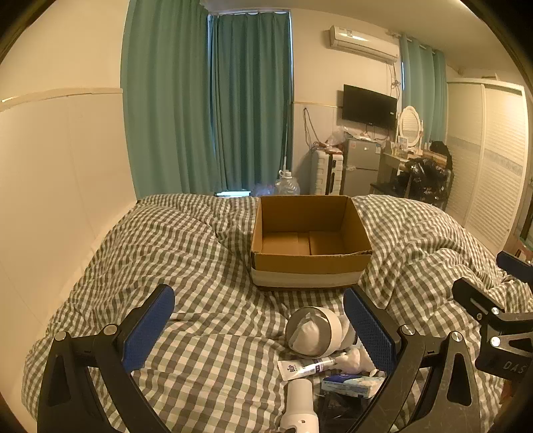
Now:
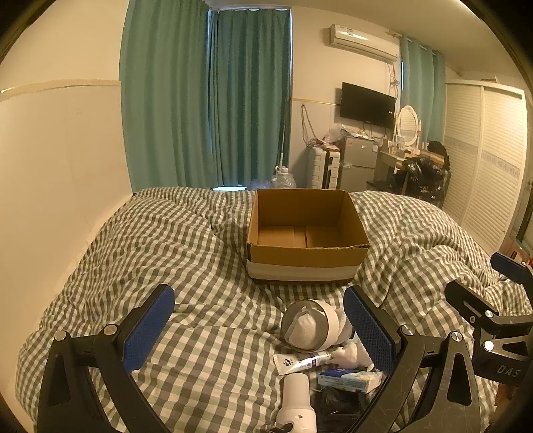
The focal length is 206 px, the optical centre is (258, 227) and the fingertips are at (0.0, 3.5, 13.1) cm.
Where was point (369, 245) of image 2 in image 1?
[372, 251]
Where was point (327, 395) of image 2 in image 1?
[330, 400]
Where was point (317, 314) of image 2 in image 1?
[320, 321]
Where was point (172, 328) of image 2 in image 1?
[178, 336]
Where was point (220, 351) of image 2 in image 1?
[225, 358]
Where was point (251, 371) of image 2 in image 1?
[256, 377]
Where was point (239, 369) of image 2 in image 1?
[244, 376]
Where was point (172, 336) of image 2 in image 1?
[178, 344]
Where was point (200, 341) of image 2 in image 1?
[205, 349]
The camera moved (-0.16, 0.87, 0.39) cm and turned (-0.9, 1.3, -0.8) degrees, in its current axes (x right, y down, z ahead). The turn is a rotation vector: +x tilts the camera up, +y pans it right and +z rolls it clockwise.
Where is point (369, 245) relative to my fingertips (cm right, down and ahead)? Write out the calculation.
In image 1: (372, 251)
Lens distortion: too large to triangulate
Depth by eye ≈ 31.8 cm
Right of the camera ≈ 19.2 cm
Down from the camera ≈ 3.1 cm
Offset = (right, down, depth) - fingertips = (19.2, 3.1, 31.8) - (0.0, 3.5, 13.1) = (19.2, -0.4, 18.7) cm
If I closed now, would that point be between the fingertips? no
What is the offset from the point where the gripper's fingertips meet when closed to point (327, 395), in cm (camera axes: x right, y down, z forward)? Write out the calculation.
In image 1: (330, 400)
Lens distortion: too large to triangulate
Depth by eye ≈ 18.0 cm
Right of the camera ≈ 8.6 cm
Down from the camera ≈ 20.8 cm
Offset = (right, down, depth) - fingertips = (8.6, 20.8, 18.0) - (0.0, 3.5, 13.1) = (8.6, 17.3, 4.9) cm
If I closed now, would that point be between the fingertips? no
